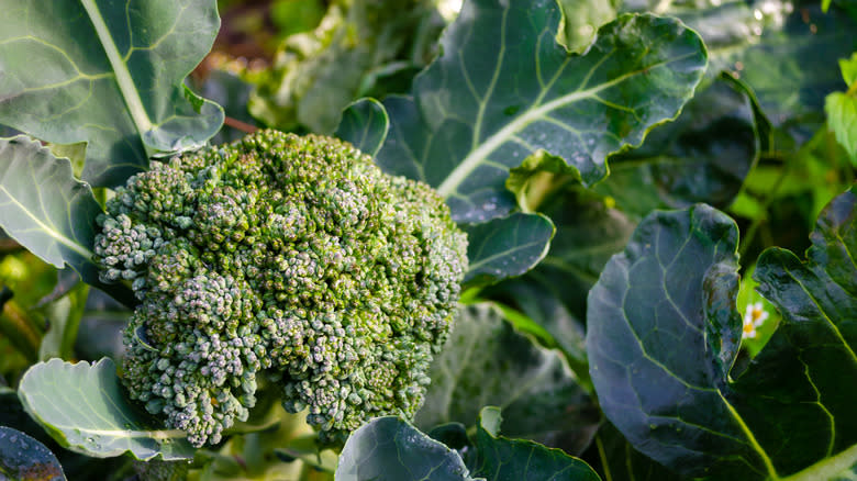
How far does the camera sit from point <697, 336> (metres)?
0.318 metres
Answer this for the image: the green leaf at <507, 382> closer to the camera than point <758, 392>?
no
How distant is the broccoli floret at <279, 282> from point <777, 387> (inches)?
7.8 inches
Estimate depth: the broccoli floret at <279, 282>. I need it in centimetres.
28.6 centimetres
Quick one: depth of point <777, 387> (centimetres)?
30.7 centimetres
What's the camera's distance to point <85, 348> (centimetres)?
41.1 centimetres
